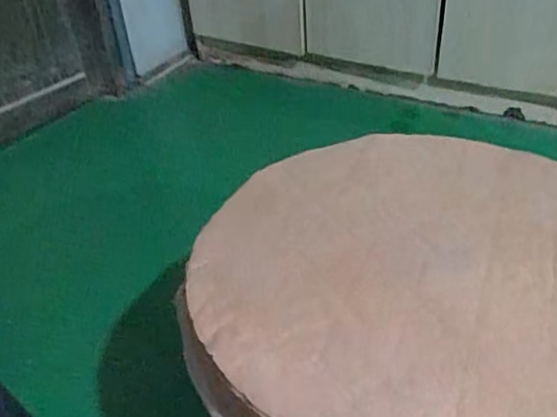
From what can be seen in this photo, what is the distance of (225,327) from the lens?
1.862 feet

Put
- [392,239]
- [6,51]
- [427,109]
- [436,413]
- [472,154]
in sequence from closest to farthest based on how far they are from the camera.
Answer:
[436,413] < [392,239] < [472,154] < [6,51] < [427,109]

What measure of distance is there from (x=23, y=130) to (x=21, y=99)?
6.7cm

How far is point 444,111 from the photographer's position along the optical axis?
4.796 ft

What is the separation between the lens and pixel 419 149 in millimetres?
794

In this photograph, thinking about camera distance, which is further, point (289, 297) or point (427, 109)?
point (427, 109)

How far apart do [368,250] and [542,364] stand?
0.229m

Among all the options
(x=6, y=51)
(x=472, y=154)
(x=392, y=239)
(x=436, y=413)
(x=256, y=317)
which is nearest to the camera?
(x=436, y=413)

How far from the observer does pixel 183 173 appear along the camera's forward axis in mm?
1402

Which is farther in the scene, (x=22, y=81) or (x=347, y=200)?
(x=22, y=81)

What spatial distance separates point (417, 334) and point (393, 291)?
0.061 metres

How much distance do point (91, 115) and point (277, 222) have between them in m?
0.838

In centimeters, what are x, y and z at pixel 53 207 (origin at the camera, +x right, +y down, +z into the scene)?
(-51.1, 0.1, 138.9)

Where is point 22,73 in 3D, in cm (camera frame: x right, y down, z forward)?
(-55.3, -29.1, 134.7)

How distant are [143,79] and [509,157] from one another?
98.0 centimetres

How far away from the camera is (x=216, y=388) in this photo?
1.780 feet

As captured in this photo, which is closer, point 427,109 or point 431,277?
point 431,277

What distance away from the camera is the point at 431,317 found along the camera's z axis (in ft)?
1.870

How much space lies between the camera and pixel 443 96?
1.426 meters

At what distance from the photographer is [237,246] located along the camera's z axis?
2.241ft

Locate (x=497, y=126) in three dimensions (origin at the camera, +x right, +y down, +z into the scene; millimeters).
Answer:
(562, -210, 1453)

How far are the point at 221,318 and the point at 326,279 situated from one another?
12.3cm

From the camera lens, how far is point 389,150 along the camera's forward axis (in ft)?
2.608
